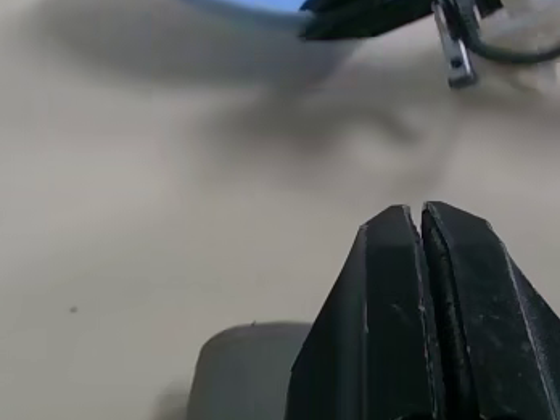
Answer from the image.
pixel (343, 0) camera range (centimeters): 29.8
nearest to cam (pixel (490, 185)|pixel (312, 390)): pixel (312, 390)
pixel (321, 346)-to-pixel (327, 81) depth gap (centimeters): 26.8
pixel (486, 147) farther than pixel (493, 350) by (centimeters): 22.3
distance between pixel (486, 147) and pixel (312, 390) (centimeters): 24.4
